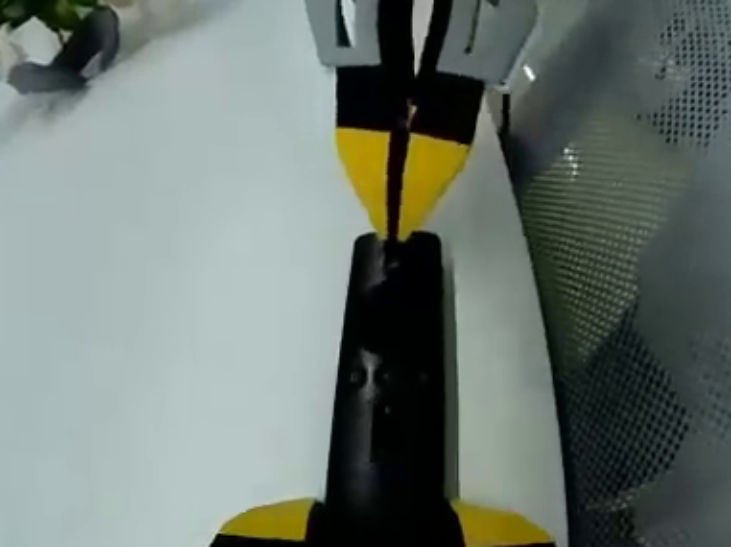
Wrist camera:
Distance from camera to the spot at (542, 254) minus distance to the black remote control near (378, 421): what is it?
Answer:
Compared with the black remote control near (378, 421), the spot at (542, 254) is farther from the lens by 7.5 cm.
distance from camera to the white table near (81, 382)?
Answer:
The white table near (81, 382) lies at roughly 15.4 cm from the camera.
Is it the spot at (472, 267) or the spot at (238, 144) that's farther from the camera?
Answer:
Comparing the spot at (472, 267) with the spot at (238, 144), the object at greater depth is the spot at (238, 144).
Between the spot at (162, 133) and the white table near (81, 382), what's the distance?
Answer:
Measured in 3D, the distance from the spot at (162, 133) to the white table near (81, 382) is 20.0 cm.
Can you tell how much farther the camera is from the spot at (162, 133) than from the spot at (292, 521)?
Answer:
Depth-wise, the spot at (162, 133) exceeds the spot at (292, 521) by 18.8 cm.
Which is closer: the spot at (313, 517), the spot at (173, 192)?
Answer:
The spot at (313, 517) and the spot at (173, 192) differ in depth, and the closer of them is the spot at (313, 517).
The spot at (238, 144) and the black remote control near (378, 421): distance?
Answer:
As the crow flies, the spot at (238, 144) to the black remote control near (378, 421) is 20.4 cm.
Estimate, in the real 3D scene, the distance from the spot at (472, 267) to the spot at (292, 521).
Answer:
The distance separating the spot at (472, 267) and the spot at (292, 521) is roughly 12.8 cm.
